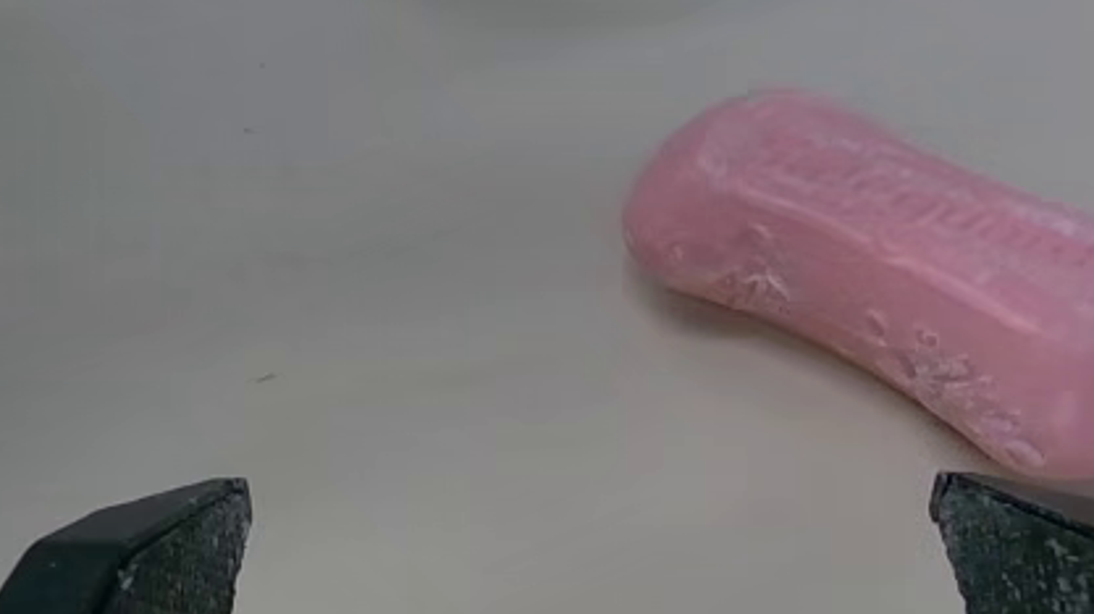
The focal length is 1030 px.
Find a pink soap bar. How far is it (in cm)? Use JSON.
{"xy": [1040, 326], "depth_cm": 13.8}
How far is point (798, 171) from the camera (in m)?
0.162
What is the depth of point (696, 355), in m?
0.174
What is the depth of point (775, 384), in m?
0.169
